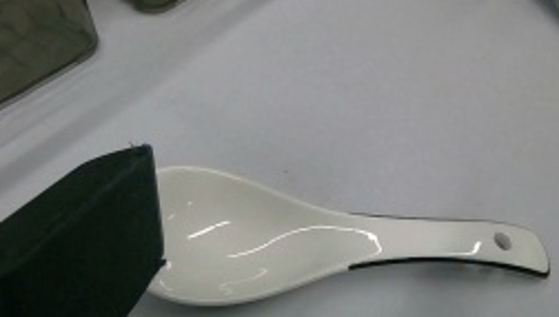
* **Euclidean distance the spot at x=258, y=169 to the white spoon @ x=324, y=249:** 44mm
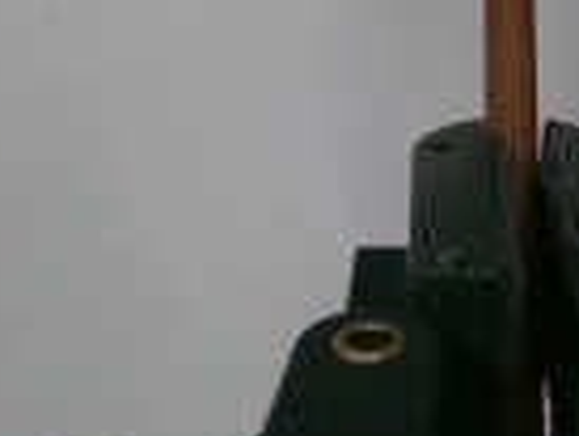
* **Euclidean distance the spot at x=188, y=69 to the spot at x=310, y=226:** 41mm
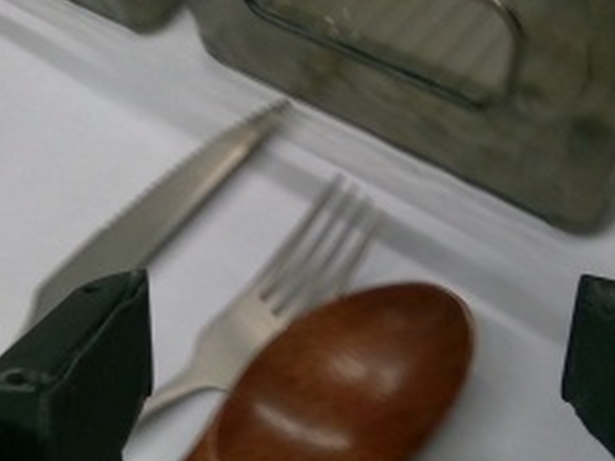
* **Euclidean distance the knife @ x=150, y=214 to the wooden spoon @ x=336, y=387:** 79mm
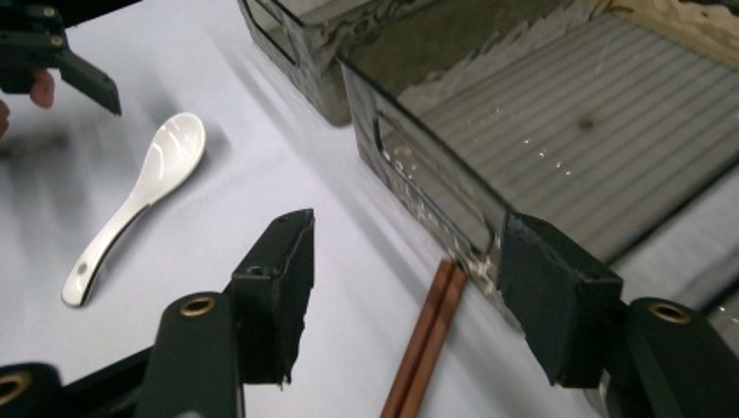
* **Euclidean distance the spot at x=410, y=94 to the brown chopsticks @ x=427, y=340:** 154mm
